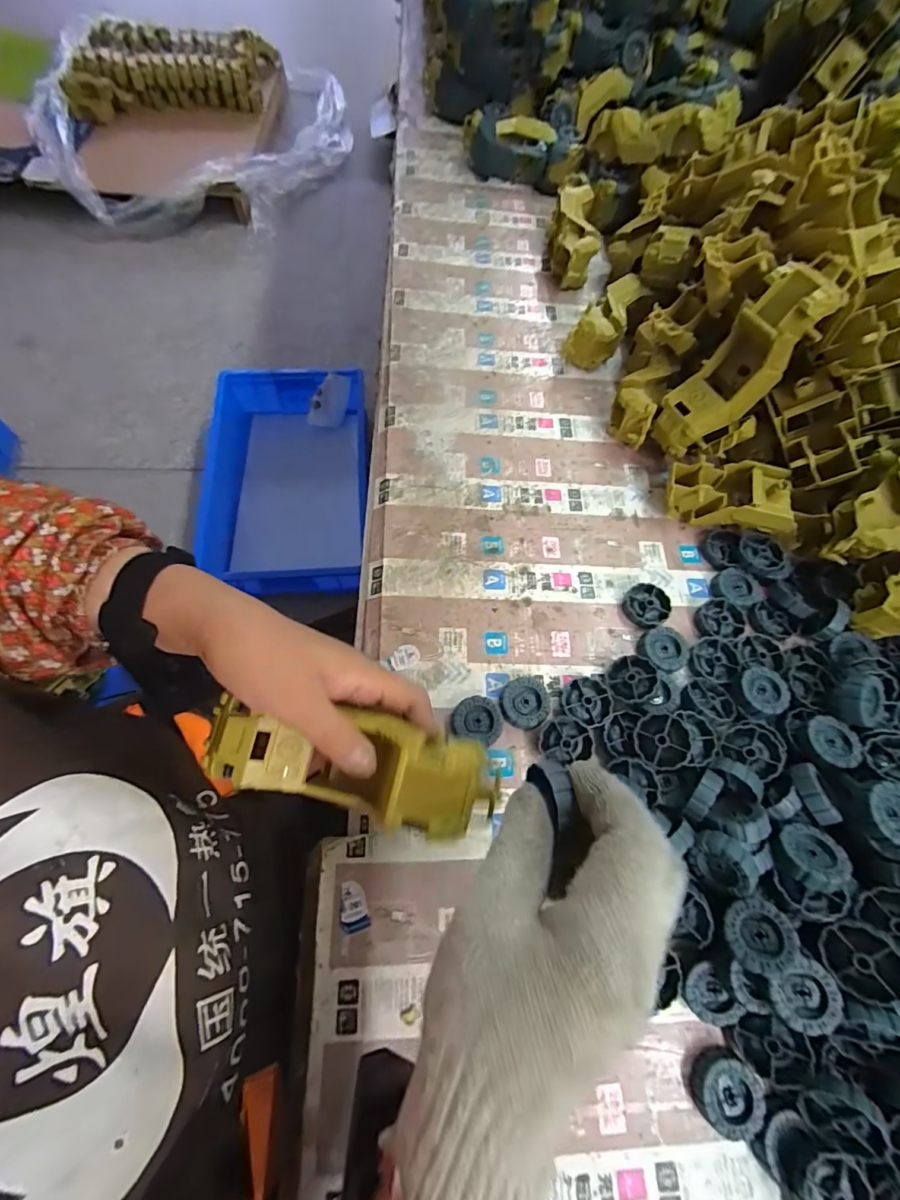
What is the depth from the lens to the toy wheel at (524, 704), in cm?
35.9
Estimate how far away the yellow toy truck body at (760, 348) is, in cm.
40.3
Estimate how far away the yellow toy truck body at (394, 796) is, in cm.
27.1
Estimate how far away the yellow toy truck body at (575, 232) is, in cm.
59.5
